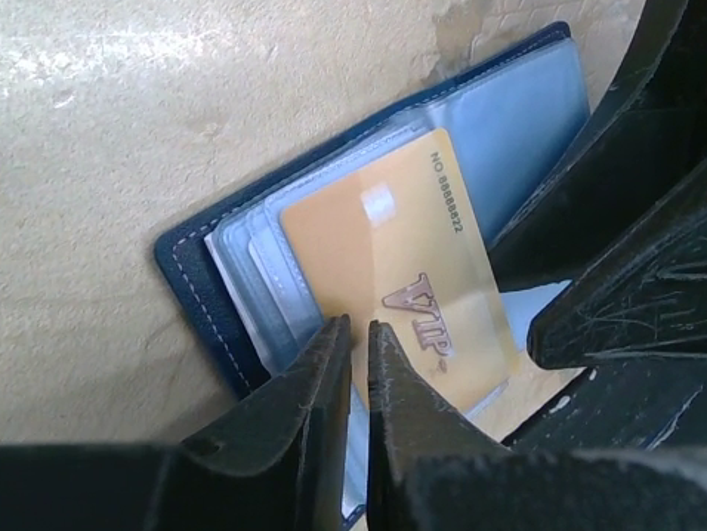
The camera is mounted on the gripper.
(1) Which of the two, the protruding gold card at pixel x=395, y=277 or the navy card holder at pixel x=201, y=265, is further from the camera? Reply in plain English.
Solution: Depth comparison of the protruding gold card at pixel x=395, y=277 and the navy card holder at pixel x=201, y=265: the farther is the protruding gold card.
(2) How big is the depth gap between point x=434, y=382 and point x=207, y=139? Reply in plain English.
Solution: From the viewpoint, point x=434, y=382 is farther than point x=207, y=139 by approximately 34 millimetres.
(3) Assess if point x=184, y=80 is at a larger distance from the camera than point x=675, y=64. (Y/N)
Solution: N
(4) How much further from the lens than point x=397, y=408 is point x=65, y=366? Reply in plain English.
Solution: The depth of point x=65, y=366 exceeds that of point x=397, y=408 by 38 millimetres.
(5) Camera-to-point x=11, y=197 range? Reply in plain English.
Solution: From the viewpoint of this photo, point x=11, y=197 is 116 millimetres away.
